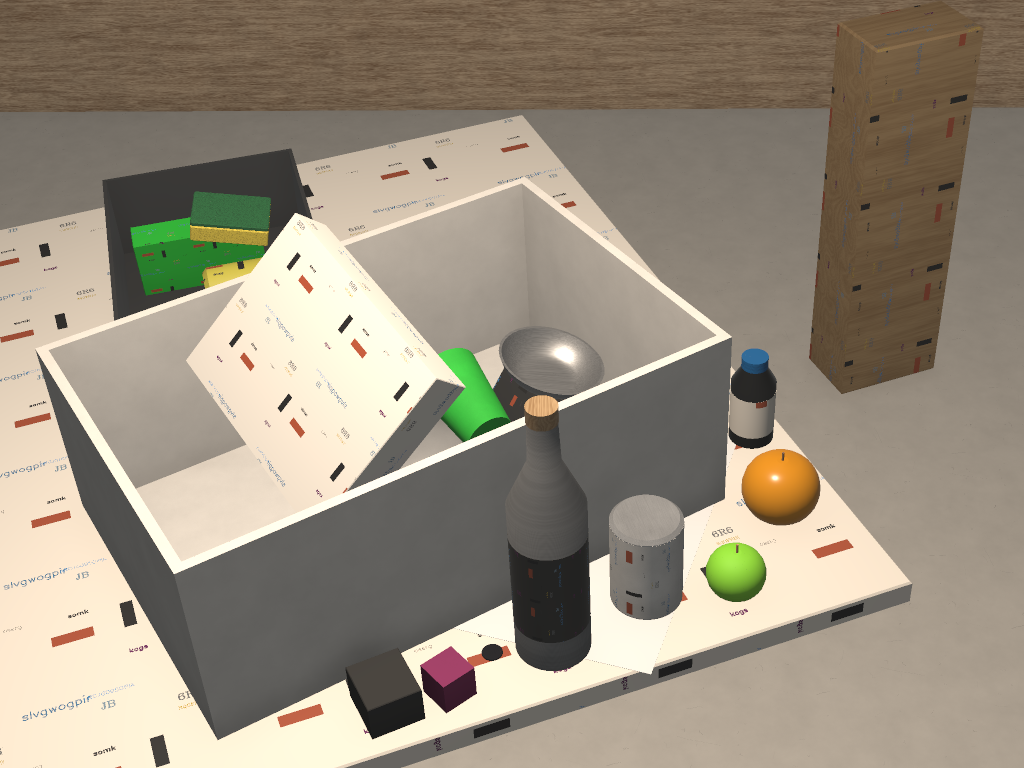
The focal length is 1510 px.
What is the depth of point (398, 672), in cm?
142.5
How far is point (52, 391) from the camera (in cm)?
157.0
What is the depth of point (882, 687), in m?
2.36
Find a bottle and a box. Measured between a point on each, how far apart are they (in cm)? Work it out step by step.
Bottle: pixel (548, 549), depth: about 137.1 cm
Box: pixel (385, 693), depth: about 140.6 cm
Offset in the image plane: about 20.5 cm
Depth offset = 140.6 - 137.1 = 3.5 cm
Straight-line distance = sqrt(offset in the image plane^2 + depth offset^2) = sqrt(20.5^2 + 3.5^2) = 20.8 cm
